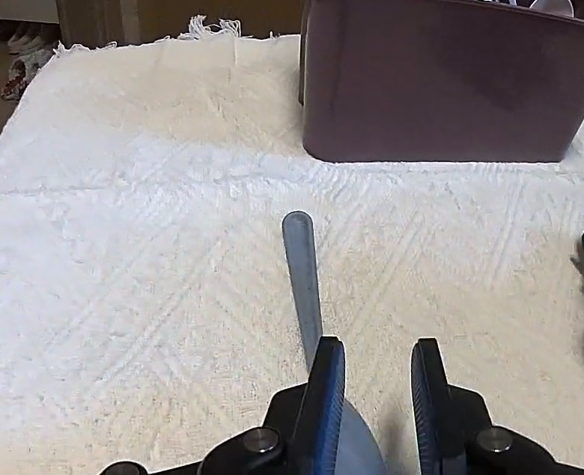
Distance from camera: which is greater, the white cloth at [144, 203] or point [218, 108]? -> Point [218, 108].
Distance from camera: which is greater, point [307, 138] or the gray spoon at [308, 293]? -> Point [307, 138].
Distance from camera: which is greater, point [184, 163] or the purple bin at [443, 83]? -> Point [184, 163].
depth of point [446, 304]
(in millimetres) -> 199 mm.
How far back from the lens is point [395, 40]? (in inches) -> 8.0 in.
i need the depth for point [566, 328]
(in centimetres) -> 18.8 cm.
